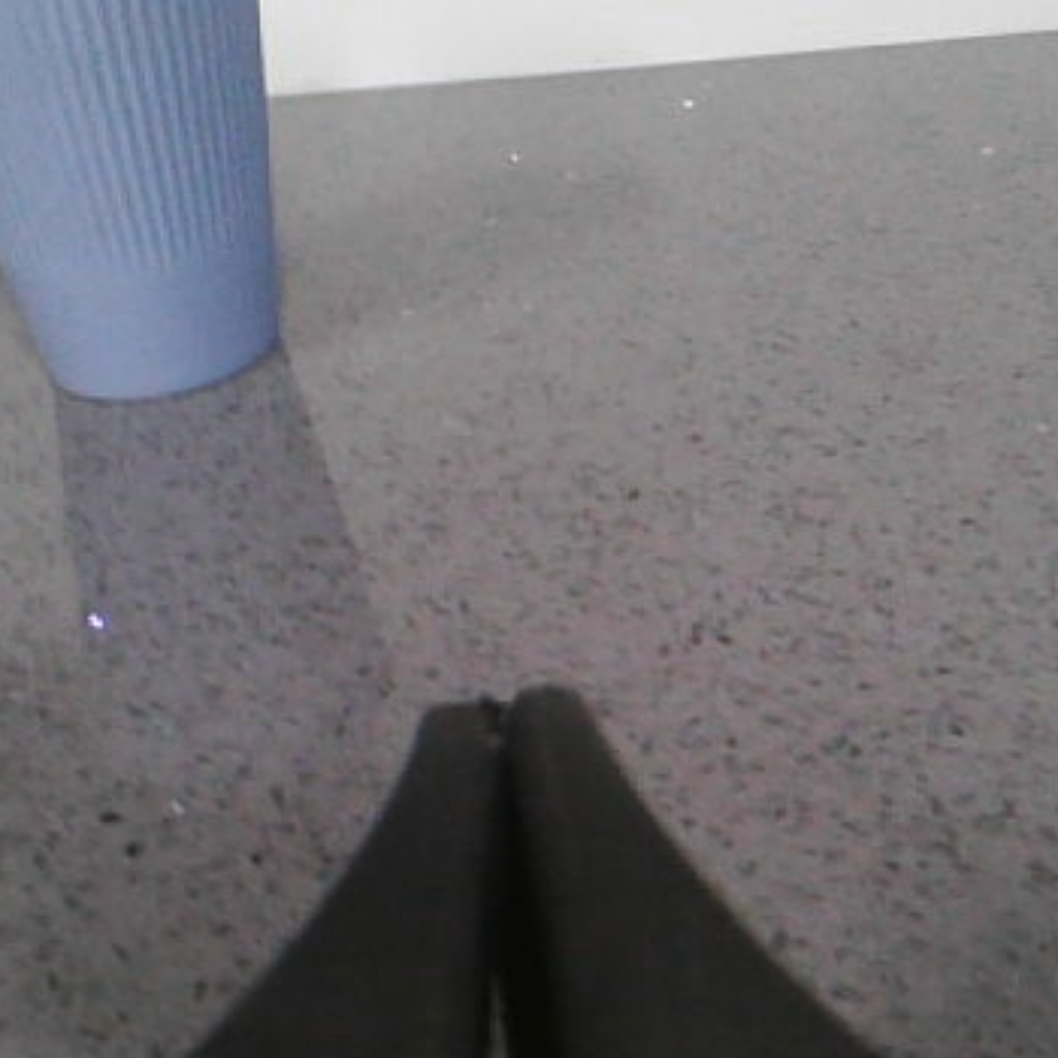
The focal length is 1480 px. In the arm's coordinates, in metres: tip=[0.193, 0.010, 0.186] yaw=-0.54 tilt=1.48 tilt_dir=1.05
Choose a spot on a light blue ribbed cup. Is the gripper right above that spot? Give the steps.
Light blue ribbed cup: pixel (92, 119)
Going straight down, the gripper lands: below the image
Offset right in the image ~ -0.081 m
Offset up in the image ~ 0.202 m
Image right, in the arm's axes = (cos(yaw), sin(yaw)) = (cos(-0.54), sin(-0.54)) = (0.858, -0.514)
Image up, in the arm's axes = (-sin(yaw), cos(yaw)) = (0.514, 0.858)
Move = offset right * image right + offset up * image up = -0.081 * (0.858, -0.514) + 0.202 * (0.514, 0.858) = (0.034, 0.215) m
Goal = tip + move = (0.193, 0.010) + (0.034, 0.215) = (0.227, 0.225) m
Distance to move = sqrt(0.034**2 + 0.215**2) = 0.218 m
Lined up (within 0.02 m)? 0.218 >= 0.02, so no
